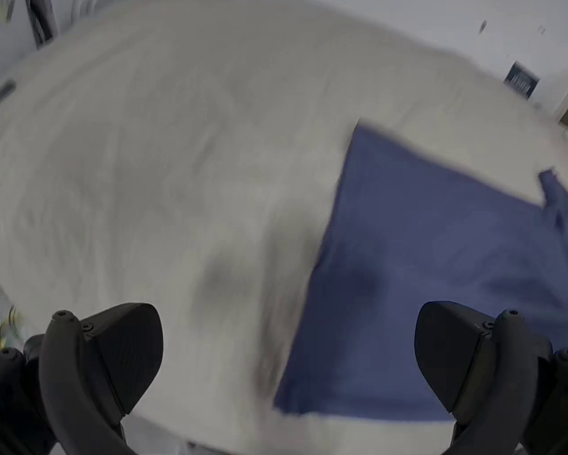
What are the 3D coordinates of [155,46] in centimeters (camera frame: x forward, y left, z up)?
(39.4, 28.3, 37.1)

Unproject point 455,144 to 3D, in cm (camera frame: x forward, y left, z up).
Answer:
(36.2, -30.4, 13.5)

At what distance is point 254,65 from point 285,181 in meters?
0.26

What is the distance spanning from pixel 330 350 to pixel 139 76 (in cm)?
48.5

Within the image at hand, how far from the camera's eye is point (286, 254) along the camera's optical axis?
0.24 meters

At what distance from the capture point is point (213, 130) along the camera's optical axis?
29.8 centimetres

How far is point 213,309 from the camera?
206mm

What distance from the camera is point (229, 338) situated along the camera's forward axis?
0.647 feet

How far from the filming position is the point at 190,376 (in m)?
0.18

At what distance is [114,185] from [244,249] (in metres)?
0.17

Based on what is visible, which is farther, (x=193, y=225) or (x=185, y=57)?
(x=185, y=57)

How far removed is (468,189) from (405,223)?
15.3 centimetres

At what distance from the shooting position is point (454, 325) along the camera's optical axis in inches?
2.75

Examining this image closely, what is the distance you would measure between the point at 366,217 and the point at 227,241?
5.83 inches

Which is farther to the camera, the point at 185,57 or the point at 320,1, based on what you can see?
the point at 320,1

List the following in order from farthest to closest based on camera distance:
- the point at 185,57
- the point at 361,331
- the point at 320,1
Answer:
the point at 320,1, the point at 185,57, the point at 361,331

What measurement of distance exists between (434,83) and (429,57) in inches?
9.40

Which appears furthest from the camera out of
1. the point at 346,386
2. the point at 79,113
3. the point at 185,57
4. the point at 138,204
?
the point at 185,57

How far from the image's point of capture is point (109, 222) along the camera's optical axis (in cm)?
22.3

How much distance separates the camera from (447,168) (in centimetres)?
32.8

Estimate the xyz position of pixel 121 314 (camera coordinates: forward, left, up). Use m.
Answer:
(0.073, 0.055, -0.032)

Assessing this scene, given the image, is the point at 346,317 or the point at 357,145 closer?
the point at 346,317

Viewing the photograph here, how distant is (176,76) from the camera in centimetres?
34.5
